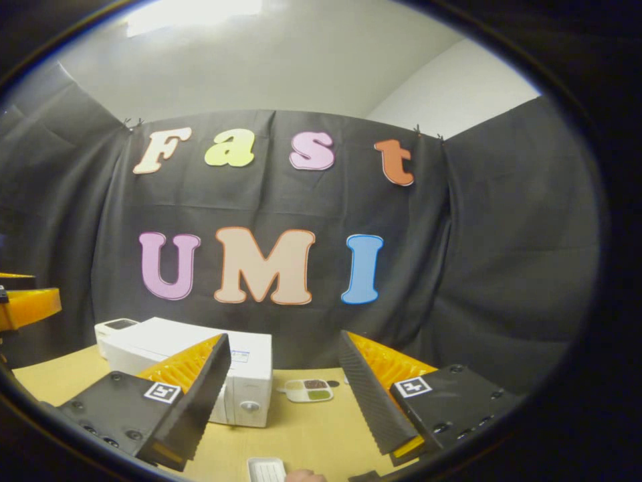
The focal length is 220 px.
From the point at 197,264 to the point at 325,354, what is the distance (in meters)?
0.691

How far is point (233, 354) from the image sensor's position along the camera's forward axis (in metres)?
0.440

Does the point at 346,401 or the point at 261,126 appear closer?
the point at 346,401

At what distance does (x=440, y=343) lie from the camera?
794mm

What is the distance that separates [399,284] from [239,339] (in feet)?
2.268

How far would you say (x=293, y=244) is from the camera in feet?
2.741

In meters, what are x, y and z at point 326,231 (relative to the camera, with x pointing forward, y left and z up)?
(0.873, -0.024, 0.041)

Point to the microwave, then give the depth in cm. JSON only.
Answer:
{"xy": [253, 375], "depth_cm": 35.4}

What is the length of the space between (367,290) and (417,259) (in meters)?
0.282

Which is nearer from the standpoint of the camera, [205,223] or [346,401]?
[346,401]

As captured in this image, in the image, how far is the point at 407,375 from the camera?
85 mm

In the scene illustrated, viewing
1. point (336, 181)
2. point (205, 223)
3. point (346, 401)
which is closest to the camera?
point (346, 401)

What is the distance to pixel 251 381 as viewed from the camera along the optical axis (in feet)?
1.105

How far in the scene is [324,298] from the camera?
835mm

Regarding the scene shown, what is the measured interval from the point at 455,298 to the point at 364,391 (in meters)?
0.950

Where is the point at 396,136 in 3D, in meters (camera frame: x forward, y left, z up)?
(1.055, -0.463, 0.670)

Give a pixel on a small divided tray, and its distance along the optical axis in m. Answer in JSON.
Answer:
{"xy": [308, 390], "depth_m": 0.604}

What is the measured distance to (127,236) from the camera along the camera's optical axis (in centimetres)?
64.1

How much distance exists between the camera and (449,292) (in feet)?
2.759
